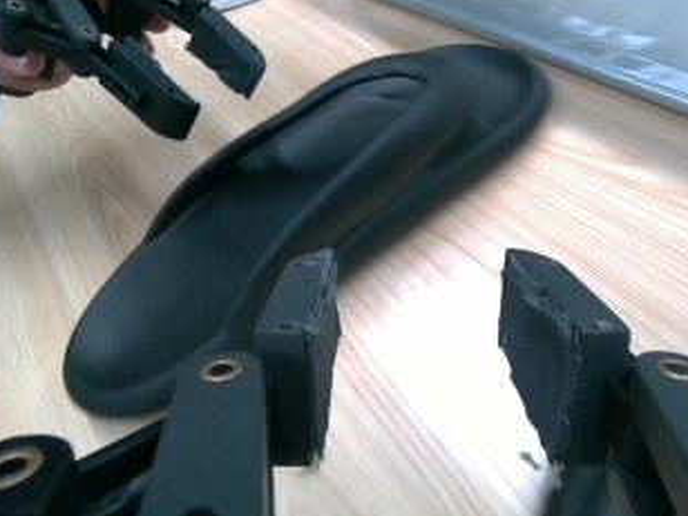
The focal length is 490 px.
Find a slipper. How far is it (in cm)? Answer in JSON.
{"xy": [367, 166], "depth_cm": 20.4}
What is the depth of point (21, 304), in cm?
28.3
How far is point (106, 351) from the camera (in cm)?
21.2
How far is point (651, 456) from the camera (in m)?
0.07
